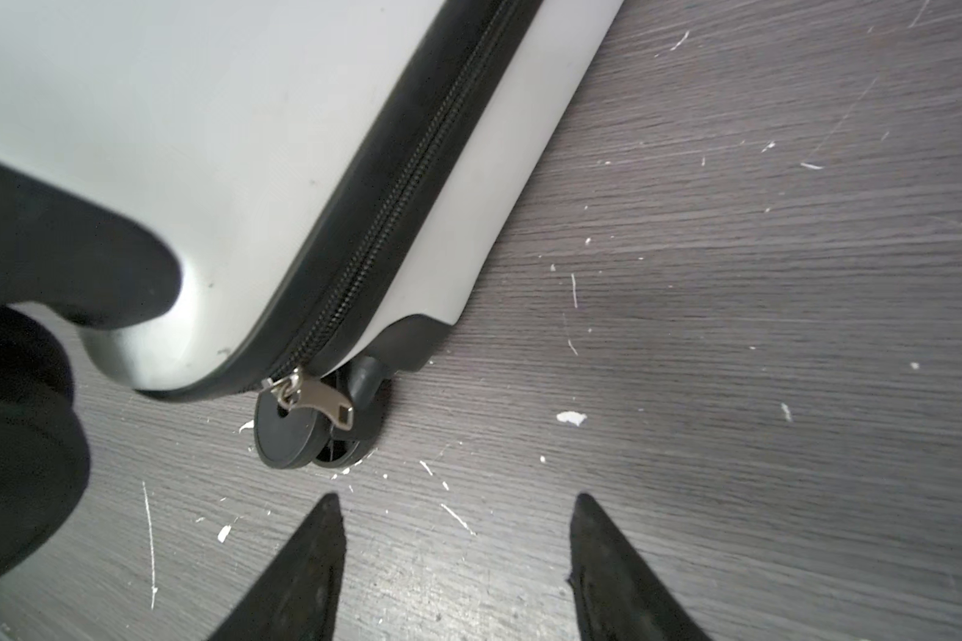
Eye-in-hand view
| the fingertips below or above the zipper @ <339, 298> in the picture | below |
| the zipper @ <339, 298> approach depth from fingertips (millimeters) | 49 |
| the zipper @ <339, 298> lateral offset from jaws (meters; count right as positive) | -0.036 |
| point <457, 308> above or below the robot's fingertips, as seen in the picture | above |
